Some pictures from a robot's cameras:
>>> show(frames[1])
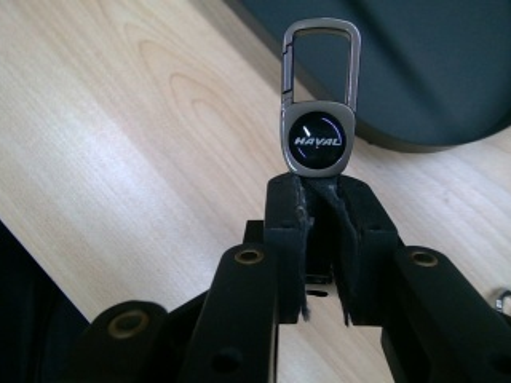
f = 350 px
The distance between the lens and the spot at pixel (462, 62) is 8 in.
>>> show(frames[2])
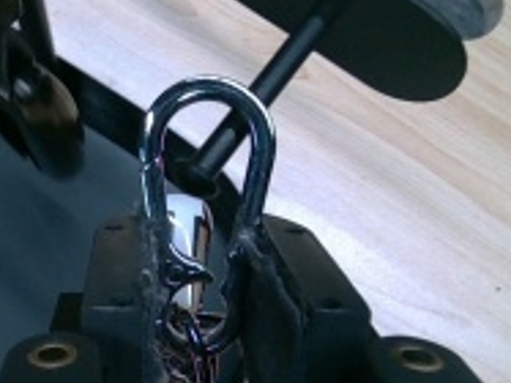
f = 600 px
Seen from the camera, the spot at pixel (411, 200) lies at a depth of 13 in.
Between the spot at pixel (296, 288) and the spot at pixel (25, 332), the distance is 8 in.
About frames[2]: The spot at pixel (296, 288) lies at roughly 3 in from the camera.
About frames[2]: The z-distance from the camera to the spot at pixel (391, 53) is 4 in.
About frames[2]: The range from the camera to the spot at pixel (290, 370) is 3 in.
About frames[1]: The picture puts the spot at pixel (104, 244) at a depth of 9 in.
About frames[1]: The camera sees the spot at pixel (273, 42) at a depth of 8 in.
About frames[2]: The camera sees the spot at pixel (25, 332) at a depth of 10 in.
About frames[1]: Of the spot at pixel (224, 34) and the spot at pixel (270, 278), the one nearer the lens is the spot at pixel (270, 278).
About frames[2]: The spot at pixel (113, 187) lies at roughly 11 in from the camera.
